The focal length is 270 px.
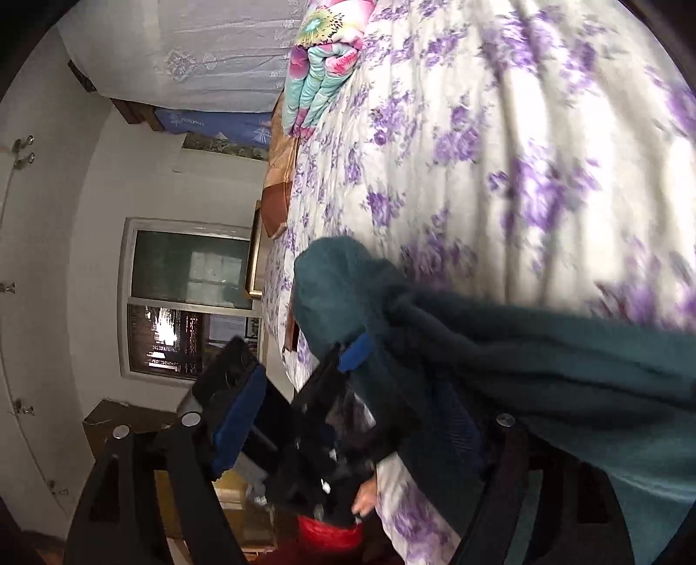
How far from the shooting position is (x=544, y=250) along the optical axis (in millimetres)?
84

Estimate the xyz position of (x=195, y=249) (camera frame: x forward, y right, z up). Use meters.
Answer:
(1.613, -1.068, 0.320)

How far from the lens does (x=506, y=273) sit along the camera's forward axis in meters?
0.103

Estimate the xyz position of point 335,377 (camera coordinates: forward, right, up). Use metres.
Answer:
(0.210, -0.012, -0.066)

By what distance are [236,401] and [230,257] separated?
1850mm

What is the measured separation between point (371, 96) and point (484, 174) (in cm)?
20.8

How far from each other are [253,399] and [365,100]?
0.317 metres

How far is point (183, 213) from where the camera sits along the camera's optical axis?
150.1cm

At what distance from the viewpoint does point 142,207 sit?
4.462 feet

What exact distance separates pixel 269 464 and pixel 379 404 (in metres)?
0.089

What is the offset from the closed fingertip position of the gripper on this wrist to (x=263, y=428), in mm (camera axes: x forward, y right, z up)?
(29, -60, -53)

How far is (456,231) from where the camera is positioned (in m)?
0.140

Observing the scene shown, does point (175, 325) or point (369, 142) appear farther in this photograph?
point (175, 325)

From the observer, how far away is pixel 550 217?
0.080 metres

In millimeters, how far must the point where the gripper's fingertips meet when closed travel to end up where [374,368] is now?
73

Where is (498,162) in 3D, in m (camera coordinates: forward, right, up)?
(0.106, 0.074, 0.067)

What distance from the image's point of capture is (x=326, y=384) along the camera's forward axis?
0.206m

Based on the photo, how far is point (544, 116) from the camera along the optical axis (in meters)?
0.074

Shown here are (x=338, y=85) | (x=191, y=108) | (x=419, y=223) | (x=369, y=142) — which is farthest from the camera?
(x=191, y=108)

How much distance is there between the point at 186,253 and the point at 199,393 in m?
1.830

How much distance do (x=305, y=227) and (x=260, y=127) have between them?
3.767 feet

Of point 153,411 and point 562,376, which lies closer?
point 562,376

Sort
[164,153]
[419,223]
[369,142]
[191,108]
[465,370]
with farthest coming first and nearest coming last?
[164,153] → [191,108] → [369,142] → [419,223] → [465,370]

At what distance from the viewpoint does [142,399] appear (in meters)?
1.498

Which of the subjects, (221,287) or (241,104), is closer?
(241,104)

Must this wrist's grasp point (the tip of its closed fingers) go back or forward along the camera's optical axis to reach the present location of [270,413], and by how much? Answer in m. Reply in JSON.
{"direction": "forward", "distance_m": 0.045}

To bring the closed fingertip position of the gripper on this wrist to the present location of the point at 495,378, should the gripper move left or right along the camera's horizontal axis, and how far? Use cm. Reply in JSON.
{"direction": "right", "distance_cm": 5.6}
